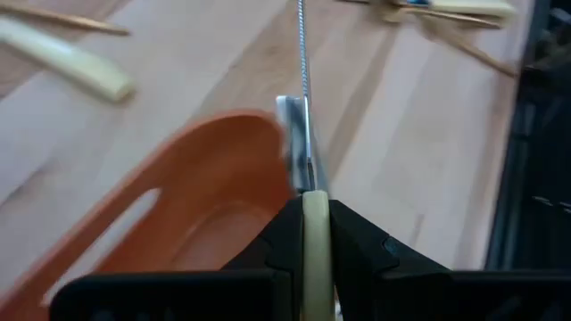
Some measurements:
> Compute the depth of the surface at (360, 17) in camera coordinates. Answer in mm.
270 millimetres
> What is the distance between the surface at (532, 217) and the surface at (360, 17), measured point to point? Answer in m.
0.228 metres
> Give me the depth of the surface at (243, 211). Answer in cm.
17.6 centimetres
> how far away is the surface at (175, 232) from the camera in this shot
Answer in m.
0.162 metres
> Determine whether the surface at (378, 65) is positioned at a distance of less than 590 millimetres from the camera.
Yes
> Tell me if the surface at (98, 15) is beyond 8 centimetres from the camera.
Yes
